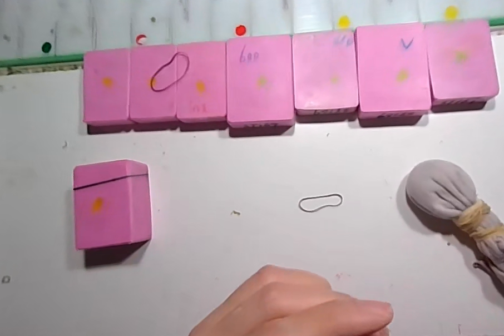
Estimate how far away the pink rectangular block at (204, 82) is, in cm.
29.1
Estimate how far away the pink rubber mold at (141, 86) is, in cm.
29.5
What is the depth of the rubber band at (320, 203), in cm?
28.2
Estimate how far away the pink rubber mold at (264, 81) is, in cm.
28.8
